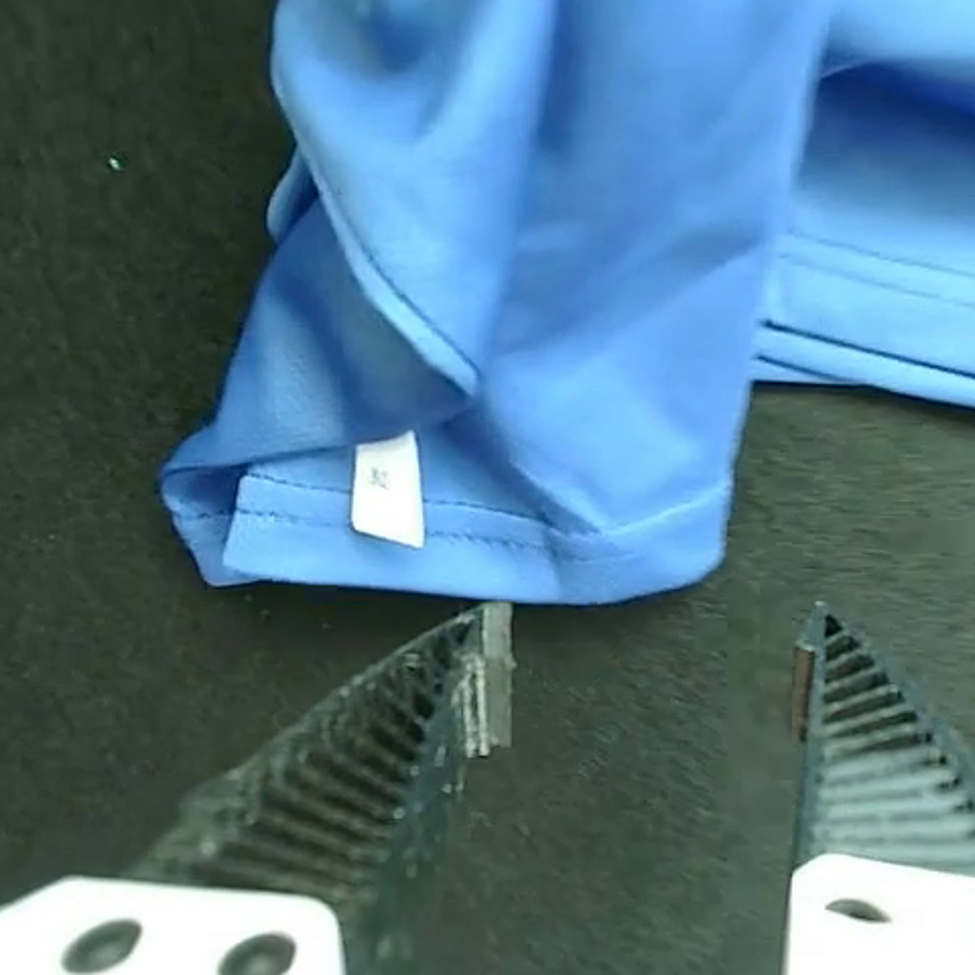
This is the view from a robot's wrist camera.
Measured along its longest side, the small white label located at column 388, row 496 is about 16 mm.
The photo places the small white label located at column 388, row 496 at a depth of 147 mm.
The small white label located at column 388, row 496 is approximately 11 mm in width.
